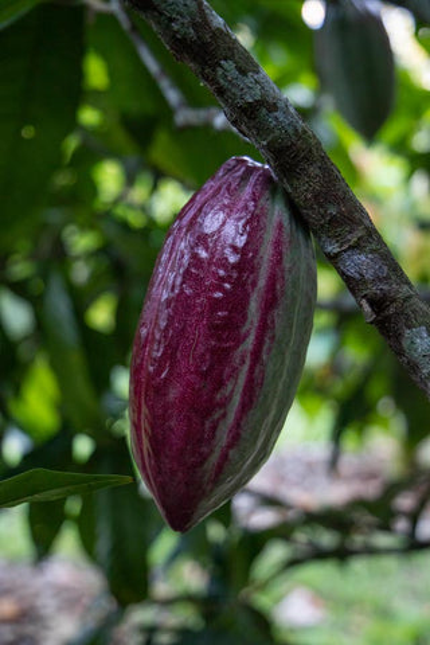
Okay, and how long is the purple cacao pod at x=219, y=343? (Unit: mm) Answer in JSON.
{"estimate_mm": 178}
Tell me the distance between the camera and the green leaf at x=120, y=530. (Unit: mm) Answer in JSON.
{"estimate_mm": 875}
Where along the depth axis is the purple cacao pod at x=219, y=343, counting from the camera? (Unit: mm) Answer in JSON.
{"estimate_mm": 558}
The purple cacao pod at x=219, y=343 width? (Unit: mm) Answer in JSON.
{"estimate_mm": 80}
